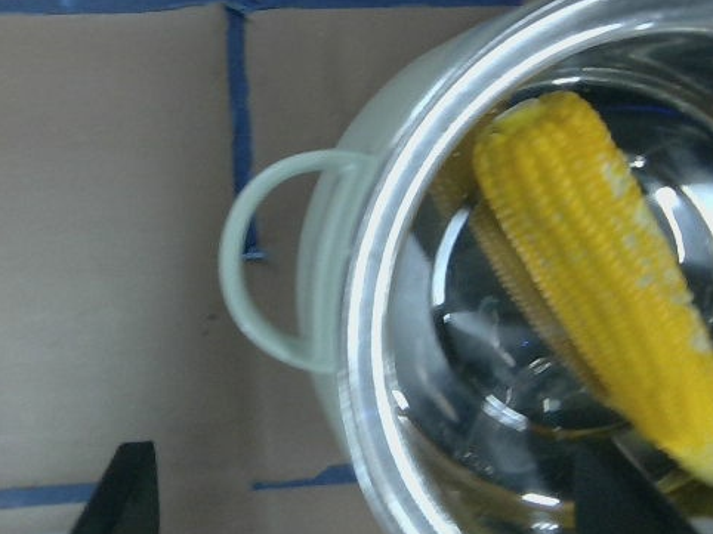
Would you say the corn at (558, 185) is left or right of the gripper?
right
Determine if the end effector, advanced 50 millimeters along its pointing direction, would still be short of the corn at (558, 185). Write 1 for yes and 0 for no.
1
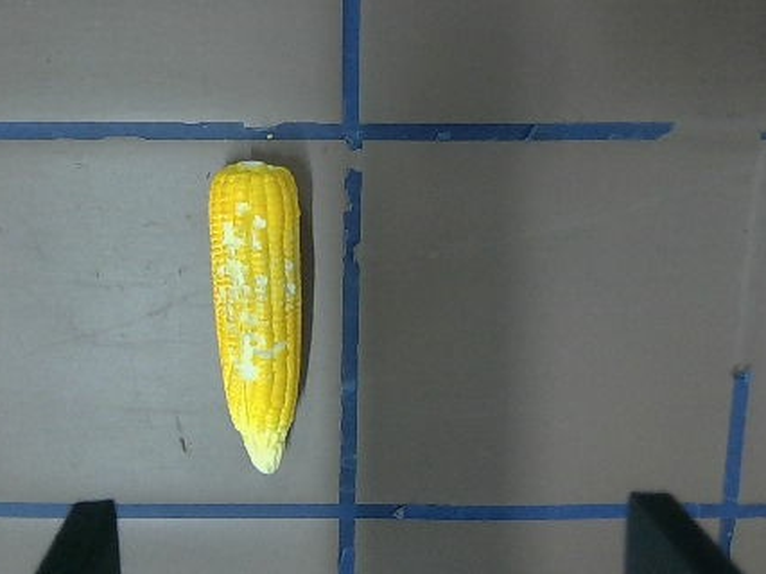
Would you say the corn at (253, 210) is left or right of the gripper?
left
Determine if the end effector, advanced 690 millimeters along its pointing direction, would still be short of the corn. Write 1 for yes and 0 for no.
0
